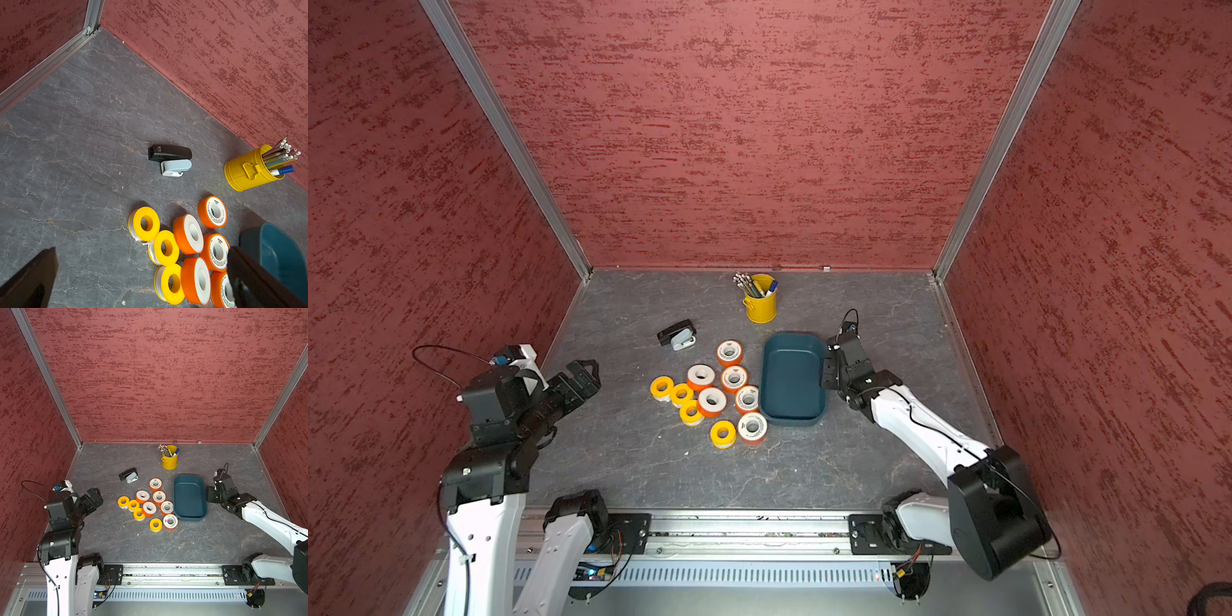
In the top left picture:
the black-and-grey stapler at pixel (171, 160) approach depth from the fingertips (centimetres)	31
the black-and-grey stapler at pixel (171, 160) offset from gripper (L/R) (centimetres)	7 to the right
